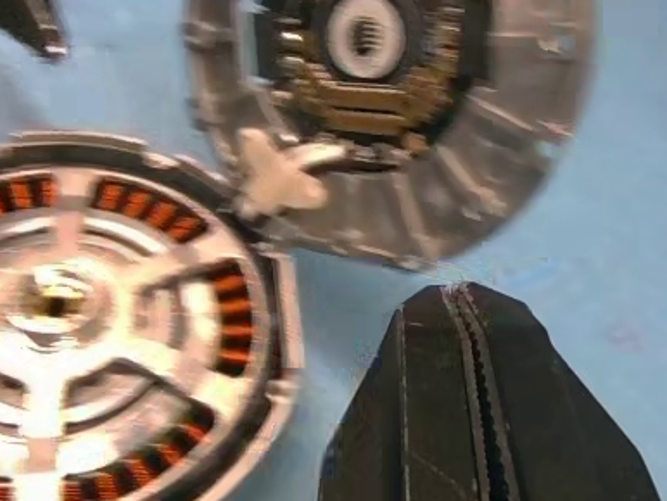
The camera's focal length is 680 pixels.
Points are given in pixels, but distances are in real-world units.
The vector from the point at (25, 427) to the point at (272, 279) has a length of 0.056 meters.
The point at (147, 273) sits 0.150 meters from the camera.
The camera sees the point at (272, 279) at a depth of 0.152 meters.
Relative to the camera, the point at (218, 334) sits at a depth of 0.146 meters.
In this image, the depth of the point at (622, 481) is roughly 0.064 meters.
The real-world distance between the point at (109, 389) and the point at (147, 273) is approximately 0.026 meters.
